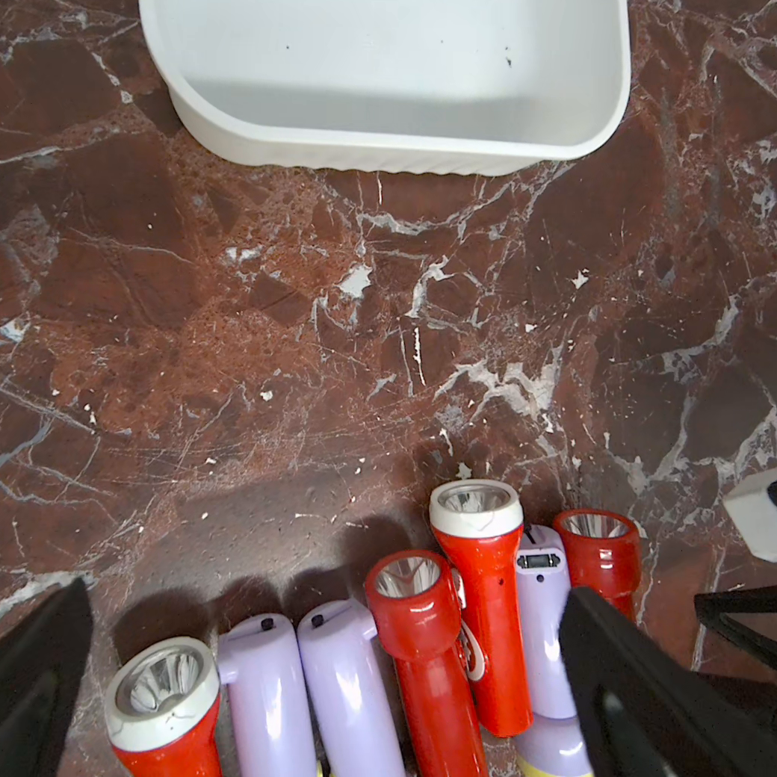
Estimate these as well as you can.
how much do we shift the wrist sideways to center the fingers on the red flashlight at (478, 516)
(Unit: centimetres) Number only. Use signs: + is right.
7.8
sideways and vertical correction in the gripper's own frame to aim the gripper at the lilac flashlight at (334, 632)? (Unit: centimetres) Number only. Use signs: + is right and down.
[0.5, 14.4]
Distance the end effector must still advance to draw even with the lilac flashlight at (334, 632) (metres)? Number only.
0.093
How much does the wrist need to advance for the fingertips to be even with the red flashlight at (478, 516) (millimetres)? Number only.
123
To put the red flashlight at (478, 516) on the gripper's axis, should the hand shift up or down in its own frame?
down
